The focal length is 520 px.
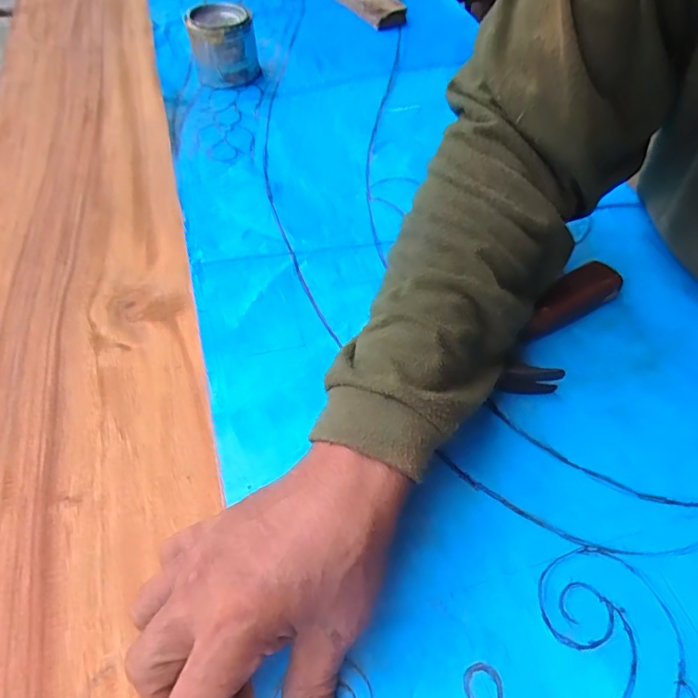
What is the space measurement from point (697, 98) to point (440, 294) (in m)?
0.170

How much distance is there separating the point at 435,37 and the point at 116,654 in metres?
0.711

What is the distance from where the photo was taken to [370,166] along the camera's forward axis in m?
0.498

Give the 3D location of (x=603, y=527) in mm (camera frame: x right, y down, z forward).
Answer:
(148, 104, 302)

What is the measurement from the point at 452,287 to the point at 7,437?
29.5cm

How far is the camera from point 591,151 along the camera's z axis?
0.297m

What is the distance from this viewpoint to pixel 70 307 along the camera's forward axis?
0.392m

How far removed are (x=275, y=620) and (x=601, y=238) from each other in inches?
15.13

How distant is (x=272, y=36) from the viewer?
628 mm

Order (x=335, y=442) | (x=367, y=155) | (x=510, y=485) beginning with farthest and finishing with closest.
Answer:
(x=367, y=155) → (x=510, y=485) → (x=335, y=442)

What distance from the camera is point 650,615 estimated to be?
0.909 feet

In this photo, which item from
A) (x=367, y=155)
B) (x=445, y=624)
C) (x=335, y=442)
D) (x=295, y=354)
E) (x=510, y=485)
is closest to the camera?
(x=335, y=442)

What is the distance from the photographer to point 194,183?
465 millimetres

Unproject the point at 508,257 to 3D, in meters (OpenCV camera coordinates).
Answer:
(0.093, -0.053, 0.298)

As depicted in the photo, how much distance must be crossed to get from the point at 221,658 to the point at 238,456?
11.7 centimetres

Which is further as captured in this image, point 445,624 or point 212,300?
point 212,300

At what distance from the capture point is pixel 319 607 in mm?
224

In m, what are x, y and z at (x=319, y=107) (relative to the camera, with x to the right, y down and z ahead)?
(-0.032, -0.262, 0.557)

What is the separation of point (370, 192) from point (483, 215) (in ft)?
0.650

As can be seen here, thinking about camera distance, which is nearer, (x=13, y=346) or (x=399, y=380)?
(x=399, y=380)

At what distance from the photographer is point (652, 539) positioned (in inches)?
11.79

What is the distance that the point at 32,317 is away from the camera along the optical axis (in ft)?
1.265

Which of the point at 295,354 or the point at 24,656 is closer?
the point at 24,656
